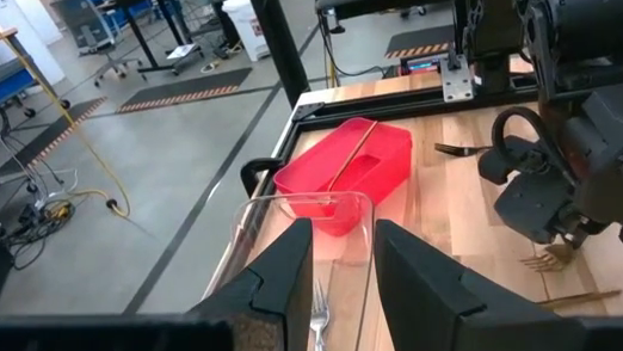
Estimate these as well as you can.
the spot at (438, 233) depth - 48 cm.
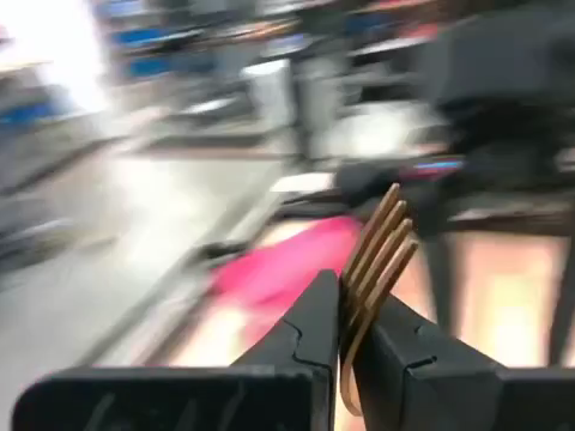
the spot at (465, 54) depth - 15 cm.
